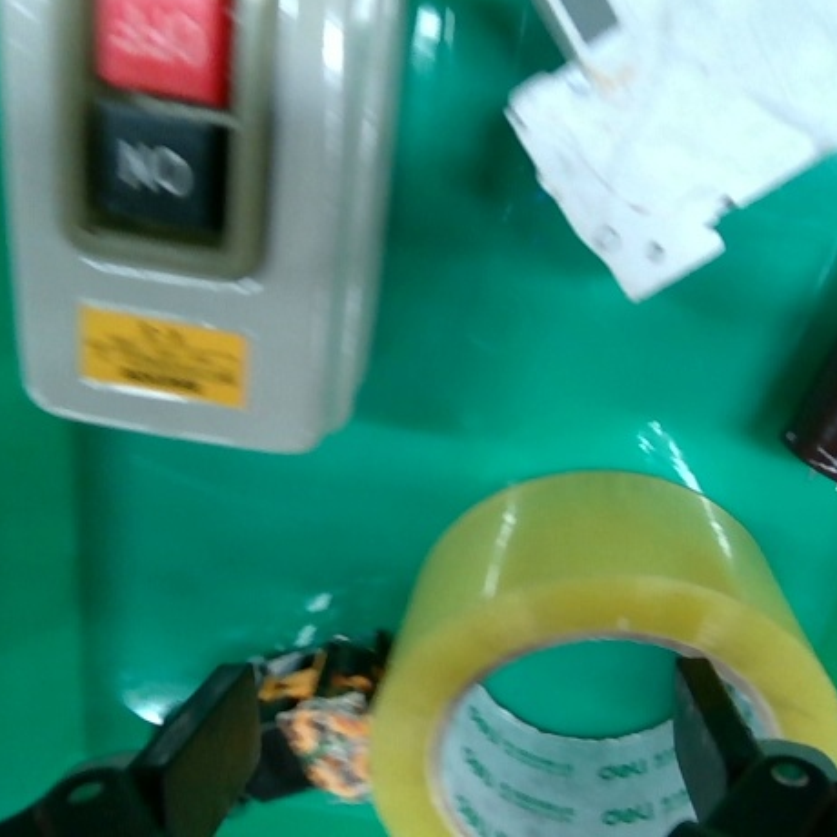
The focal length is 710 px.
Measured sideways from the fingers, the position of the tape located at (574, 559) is 2 centimeters to the right.
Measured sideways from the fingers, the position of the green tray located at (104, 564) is 11 centimeters to the left.
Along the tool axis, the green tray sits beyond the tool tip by 4 centimeters.
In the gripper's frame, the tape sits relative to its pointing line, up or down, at 3 centimeters up.
